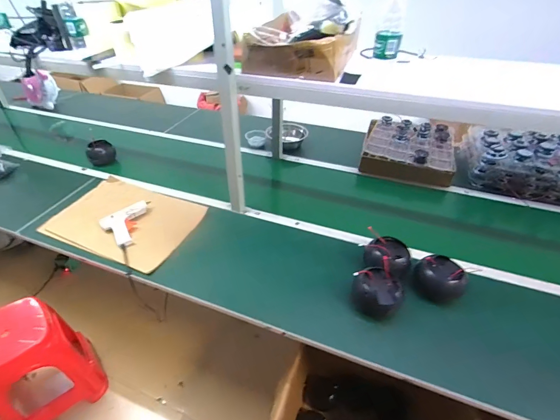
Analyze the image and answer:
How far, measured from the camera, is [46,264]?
6.363ft

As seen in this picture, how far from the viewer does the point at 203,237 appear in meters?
1.239

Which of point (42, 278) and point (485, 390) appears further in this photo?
point (42, 278)

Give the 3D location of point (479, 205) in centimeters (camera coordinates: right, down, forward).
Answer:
(79.4, -1.8, 131.9)

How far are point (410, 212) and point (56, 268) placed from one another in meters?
2.103

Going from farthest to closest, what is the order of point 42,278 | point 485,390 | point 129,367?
point 42,278 → point 129,367 → point 485,390

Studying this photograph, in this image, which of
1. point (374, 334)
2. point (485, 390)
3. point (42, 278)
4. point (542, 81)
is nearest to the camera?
point (485, 390)

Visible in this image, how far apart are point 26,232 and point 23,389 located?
71.9 centimetres

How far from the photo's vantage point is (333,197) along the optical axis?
156.2cm

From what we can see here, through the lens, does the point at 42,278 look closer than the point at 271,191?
No

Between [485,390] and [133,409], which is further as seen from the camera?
[133,409]

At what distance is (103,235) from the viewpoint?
1074mm

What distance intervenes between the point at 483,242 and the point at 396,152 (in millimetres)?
528

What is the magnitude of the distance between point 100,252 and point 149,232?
0.556 ft

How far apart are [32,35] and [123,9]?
387 millimetres

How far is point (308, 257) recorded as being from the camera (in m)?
1.141

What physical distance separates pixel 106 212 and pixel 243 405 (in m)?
0.964

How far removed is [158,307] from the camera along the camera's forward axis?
157.4 cm

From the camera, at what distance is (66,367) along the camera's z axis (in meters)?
1.206

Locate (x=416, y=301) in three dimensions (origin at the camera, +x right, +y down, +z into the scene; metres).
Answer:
(0.389, 0.263, 0.935)

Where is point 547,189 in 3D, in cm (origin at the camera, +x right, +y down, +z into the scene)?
(103.7, -7.8, 130.1)

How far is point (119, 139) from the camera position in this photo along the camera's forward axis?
1487 millimetres

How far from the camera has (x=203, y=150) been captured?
152.5 centimetres
